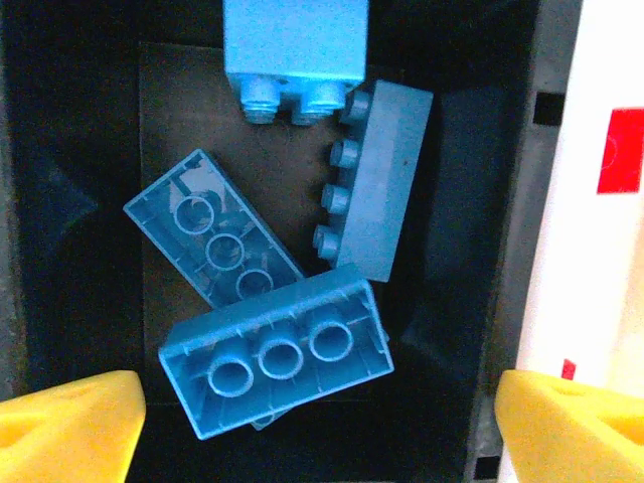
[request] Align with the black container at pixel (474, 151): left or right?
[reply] right
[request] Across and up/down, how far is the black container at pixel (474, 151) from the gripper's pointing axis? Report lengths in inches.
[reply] right 1.6 in and up 1.9 in
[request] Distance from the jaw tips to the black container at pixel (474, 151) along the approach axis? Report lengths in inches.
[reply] 1.4 in
